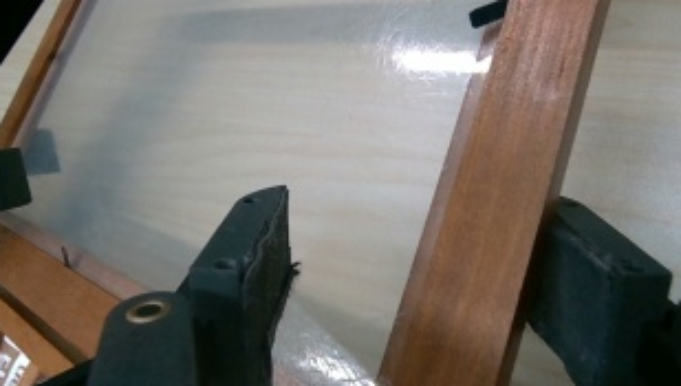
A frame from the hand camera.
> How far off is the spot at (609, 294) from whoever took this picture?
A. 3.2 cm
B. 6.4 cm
B. 6.4 cm
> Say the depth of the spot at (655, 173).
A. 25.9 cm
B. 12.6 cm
B. 12.6 cm
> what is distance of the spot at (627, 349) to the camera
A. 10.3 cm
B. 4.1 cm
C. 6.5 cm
C. 6.5 cm
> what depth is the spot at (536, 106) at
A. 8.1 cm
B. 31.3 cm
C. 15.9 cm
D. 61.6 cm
A. 8.1 cm
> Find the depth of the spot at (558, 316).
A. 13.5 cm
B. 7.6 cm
B. 7.6 cm
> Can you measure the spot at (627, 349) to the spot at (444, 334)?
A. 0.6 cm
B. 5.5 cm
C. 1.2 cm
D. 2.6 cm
D. 2.6 cm
